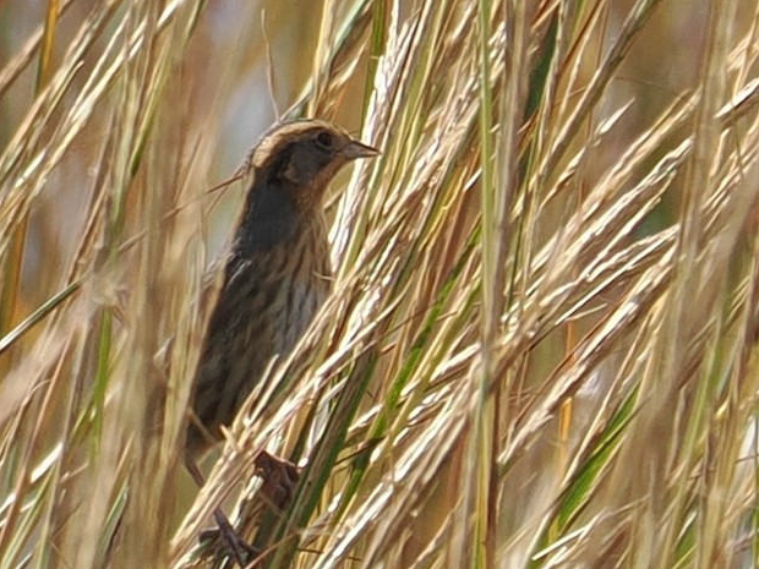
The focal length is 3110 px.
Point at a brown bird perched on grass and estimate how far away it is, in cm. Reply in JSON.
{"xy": [268, 279], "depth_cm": 76.3}
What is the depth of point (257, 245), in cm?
76.9
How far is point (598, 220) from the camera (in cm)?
54.5
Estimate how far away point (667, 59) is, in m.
0.775
